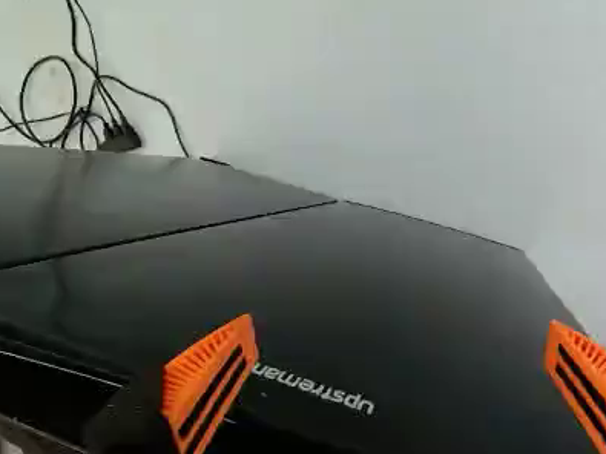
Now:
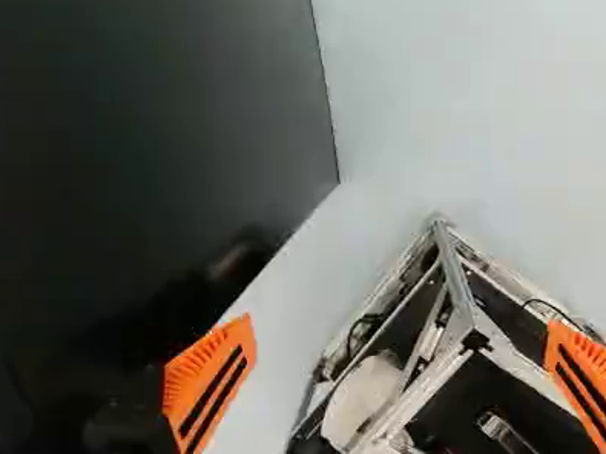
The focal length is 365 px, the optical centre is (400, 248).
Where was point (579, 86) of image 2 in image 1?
out of view
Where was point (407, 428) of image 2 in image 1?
out of view
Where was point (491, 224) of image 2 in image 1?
hidden
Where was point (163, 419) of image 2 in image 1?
on the gripper
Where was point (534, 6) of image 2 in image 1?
[550, 183]
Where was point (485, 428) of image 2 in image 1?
out of view
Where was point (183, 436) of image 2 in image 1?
on the gripper
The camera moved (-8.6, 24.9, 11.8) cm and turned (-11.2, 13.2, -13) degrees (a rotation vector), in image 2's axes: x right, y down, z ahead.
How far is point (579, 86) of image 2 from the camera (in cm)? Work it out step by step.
Match in image 1: out of view, so can't triangulate
Estimated depth ≈ 81.8 cm
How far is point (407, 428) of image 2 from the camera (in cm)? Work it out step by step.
Match in image 1: out of view, so can't triangulate
Estimated depth ≈ 46.4 cm
